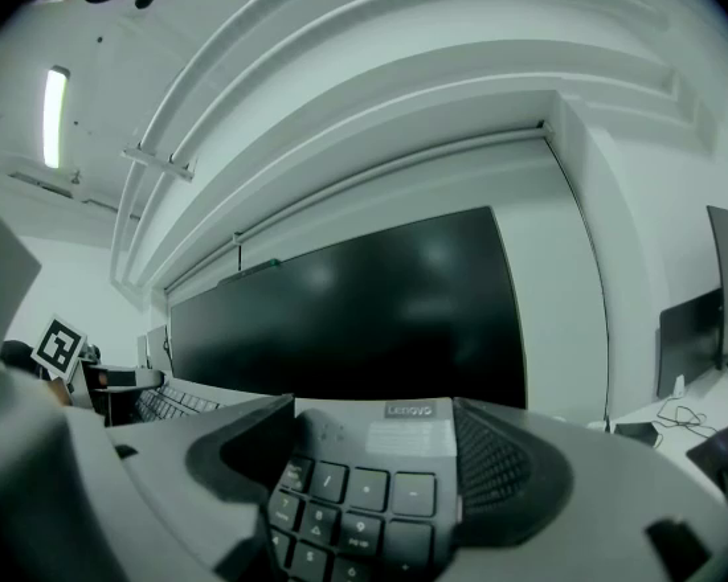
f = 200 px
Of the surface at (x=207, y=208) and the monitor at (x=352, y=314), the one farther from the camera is the surface at (x=207, y=208).
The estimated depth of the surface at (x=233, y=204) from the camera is 96.4 centimetres.
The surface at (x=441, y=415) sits 7.2 centimetres from the camera.
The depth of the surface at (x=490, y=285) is 13.2 centimetres.
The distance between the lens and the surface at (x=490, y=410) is 6.4 centimetres.
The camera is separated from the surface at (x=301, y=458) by 7.1 centimetres.
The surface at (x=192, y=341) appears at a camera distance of 26.8 centimetres.
